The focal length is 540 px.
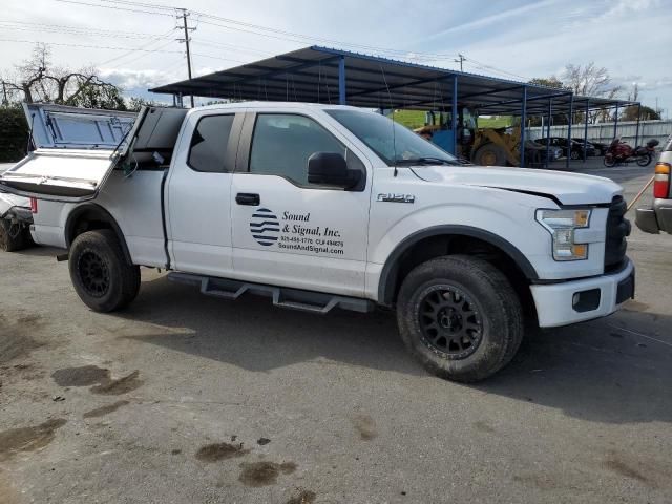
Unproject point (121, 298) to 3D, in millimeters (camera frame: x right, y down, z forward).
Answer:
(-2095, 456, 5293)

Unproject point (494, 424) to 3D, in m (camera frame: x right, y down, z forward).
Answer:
(0.93, 1.02, 3.20)

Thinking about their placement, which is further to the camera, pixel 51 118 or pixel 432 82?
pixel 432 82

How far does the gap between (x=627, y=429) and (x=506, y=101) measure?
2530 centimetres

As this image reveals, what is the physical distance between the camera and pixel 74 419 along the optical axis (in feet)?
11.1

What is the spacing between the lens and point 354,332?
4.85 metres

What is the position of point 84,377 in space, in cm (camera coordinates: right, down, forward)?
(-186, 93, 400)

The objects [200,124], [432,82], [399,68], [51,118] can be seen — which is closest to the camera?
[200,124]

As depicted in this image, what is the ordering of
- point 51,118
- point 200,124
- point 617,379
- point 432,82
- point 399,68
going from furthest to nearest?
point 432,82 > point 399,68 > point 51,118 > point 200,124 > point 617,379

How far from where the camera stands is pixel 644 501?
2482 millimetres

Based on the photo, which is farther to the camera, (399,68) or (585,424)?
(399,68)

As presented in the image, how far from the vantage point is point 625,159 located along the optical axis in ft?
85.1

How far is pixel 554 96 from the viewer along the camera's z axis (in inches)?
1000

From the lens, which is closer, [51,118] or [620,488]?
[620,488]

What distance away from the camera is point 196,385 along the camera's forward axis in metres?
3.83

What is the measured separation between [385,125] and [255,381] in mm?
2396

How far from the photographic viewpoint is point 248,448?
2998 millimetres

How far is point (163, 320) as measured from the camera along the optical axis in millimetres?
5273

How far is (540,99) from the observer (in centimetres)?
2652

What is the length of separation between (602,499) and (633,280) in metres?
1.91

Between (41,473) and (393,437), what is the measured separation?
6.14 ft

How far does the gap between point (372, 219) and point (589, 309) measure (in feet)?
5.03

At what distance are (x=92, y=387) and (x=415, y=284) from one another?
2.38 meters
